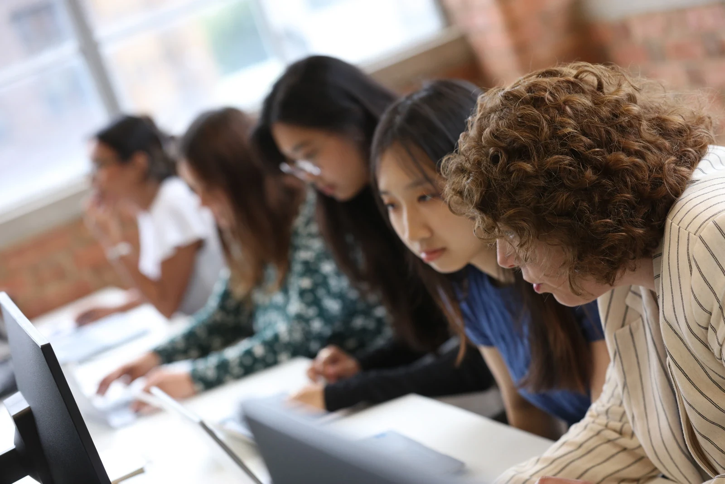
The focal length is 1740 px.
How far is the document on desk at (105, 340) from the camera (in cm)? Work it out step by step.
Edges: (56, 355), (140, 321)
Actual span ≈ 15.4 cm
Span in the image = sqrt((140 - 56)^2 + (355 - 321)^2) = 91 px
Depth = focal length * actual span / span in the image = 1740 * 15.4 / 91 = 294.5 cm
